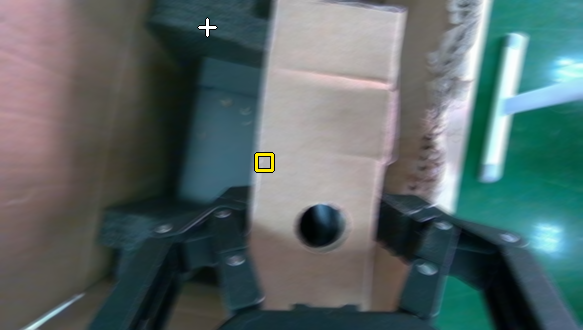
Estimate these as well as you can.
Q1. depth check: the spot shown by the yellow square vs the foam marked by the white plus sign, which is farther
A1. The foam marked by the white plus sign

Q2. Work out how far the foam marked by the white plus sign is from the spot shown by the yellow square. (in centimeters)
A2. 29.1 cm

